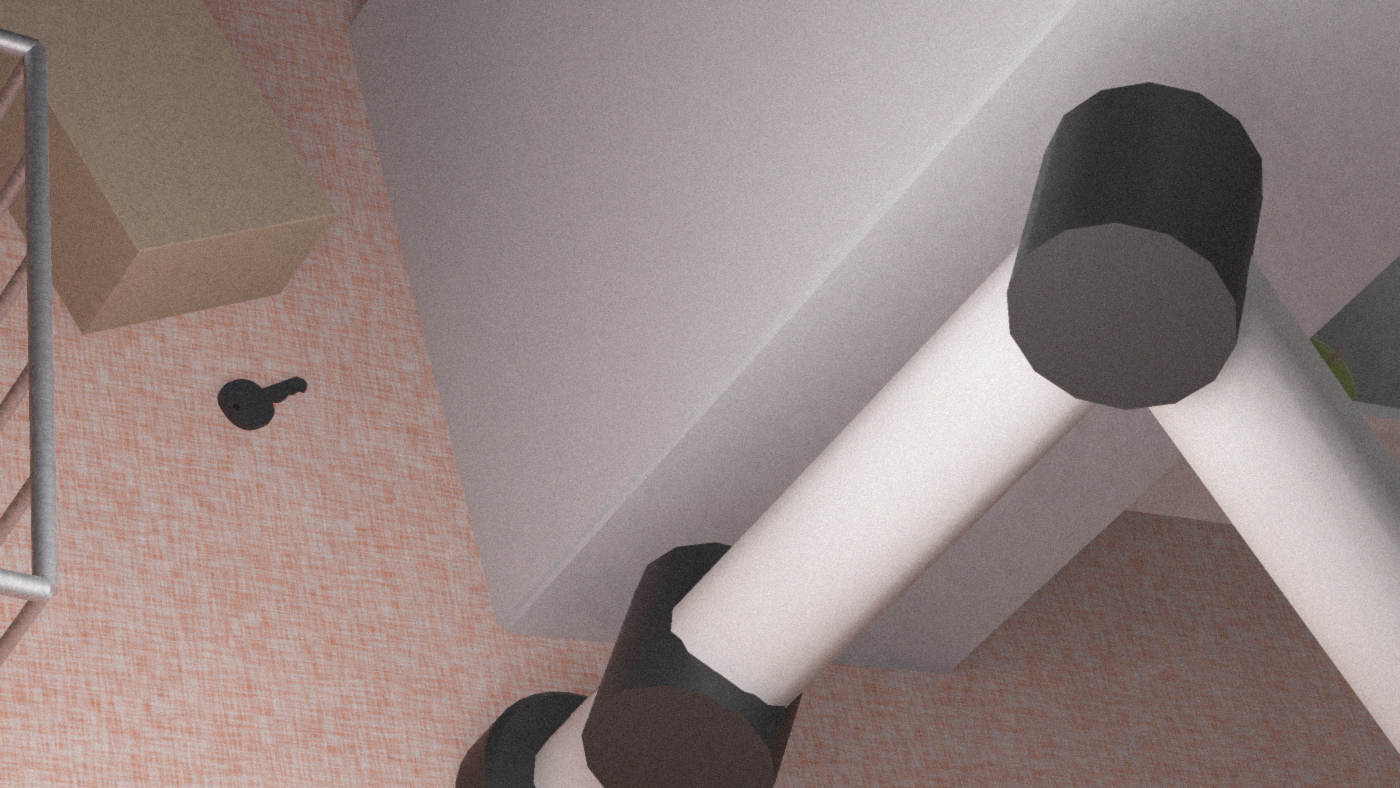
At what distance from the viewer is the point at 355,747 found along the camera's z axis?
1.442 meters

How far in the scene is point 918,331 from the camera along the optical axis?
1.407 meters

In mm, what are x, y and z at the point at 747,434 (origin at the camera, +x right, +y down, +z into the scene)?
(21, 18, 1441)

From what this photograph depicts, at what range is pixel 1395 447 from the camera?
1.628 metres

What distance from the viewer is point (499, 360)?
5.115 ft

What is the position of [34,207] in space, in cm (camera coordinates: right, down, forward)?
(-25.2, -7.1, 124.4)

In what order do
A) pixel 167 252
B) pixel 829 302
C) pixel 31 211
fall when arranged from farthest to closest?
pixel 167 252
pixel 829 302
pixel 31 211

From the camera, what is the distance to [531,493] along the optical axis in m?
1.521

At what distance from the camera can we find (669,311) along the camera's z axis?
4.736ft

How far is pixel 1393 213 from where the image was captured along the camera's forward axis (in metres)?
1.425

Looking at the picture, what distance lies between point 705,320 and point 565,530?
135 millimetres

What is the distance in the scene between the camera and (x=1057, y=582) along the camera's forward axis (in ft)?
5.814

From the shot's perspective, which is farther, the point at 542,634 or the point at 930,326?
the point at 542,634

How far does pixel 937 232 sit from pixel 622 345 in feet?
0.610

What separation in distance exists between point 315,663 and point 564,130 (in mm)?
277

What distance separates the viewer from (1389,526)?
3.991 ft

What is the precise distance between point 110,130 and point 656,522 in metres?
0.307

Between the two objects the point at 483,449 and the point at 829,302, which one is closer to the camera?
the point at 829,302

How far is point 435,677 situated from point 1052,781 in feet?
1.174

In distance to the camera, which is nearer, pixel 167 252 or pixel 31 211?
pixel 31 211

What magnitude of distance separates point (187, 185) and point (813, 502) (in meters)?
0.374

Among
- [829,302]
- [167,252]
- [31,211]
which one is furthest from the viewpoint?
[167,252]

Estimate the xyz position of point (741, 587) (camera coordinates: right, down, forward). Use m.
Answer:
(0.017, 0.078, 1.327)
